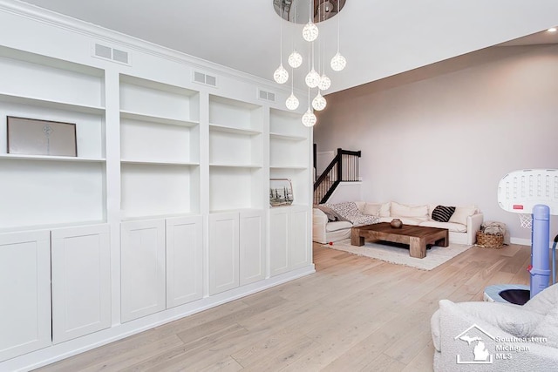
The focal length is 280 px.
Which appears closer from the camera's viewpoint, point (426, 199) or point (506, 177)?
point (506, 177)

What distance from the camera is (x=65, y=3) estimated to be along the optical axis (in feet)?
6.57

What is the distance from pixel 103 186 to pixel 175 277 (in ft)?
3.63

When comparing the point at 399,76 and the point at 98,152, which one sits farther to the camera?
the point at 399,76

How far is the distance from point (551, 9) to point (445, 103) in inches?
193

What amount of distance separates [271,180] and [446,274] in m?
2.79

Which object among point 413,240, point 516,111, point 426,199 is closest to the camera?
point 413,240

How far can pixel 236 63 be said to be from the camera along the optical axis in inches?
118

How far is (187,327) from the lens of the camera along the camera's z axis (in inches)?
102

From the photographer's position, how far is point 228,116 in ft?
11.5

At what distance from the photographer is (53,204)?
93.1 inches

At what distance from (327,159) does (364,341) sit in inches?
281

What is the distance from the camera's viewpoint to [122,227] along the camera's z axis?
244 cm

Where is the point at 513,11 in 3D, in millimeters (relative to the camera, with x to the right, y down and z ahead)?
(1788, -1327, 2115)

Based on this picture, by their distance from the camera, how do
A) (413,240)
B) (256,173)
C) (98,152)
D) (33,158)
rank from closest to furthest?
(33,158)
(98,152)
(256,173)
(413,240)

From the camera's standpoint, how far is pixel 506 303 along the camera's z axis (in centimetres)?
213

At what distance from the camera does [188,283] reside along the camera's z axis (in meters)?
2.83

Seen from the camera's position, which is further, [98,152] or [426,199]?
[426,199]

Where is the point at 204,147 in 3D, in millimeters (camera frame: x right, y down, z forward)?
(-796, -409, 2967)

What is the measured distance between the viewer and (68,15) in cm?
213

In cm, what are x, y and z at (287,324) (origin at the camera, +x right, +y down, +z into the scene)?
(8, 130, 260)

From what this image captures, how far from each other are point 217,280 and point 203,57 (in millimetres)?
2364

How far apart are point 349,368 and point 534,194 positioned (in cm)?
186
